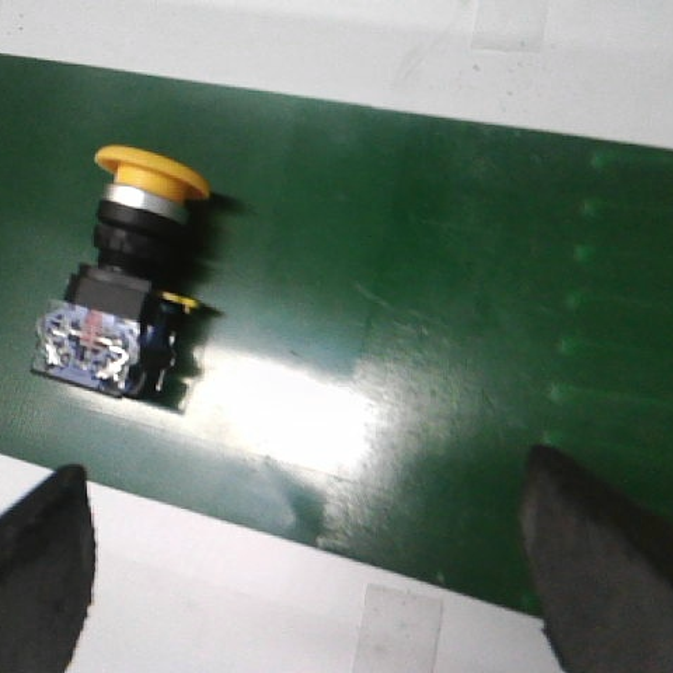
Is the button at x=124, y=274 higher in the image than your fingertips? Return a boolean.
True.
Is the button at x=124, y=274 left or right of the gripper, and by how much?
The off-center distance of the button at x=124, y=274 from the gripper centerline is 5.9 centimeters to the left.
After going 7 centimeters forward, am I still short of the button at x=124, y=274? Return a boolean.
true
